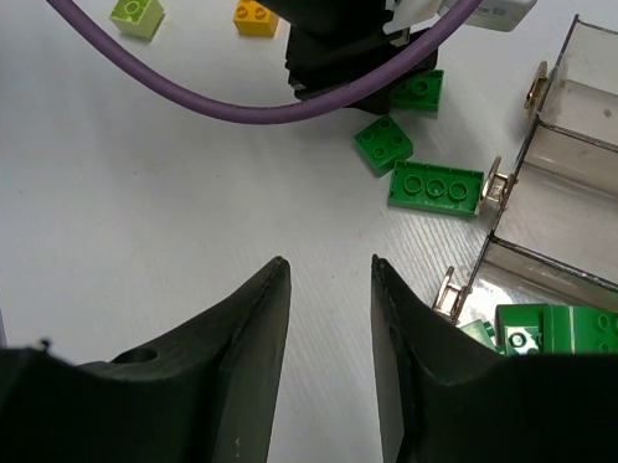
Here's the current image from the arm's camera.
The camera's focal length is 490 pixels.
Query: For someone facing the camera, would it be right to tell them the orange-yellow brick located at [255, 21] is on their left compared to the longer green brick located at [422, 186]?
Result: no
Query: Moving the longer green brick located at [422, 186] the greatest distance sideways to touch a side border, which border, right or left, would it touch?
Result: left
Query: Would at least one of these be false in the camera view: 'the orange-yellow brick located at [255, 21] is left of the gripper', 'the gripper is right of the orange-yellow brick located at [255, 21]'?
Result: no
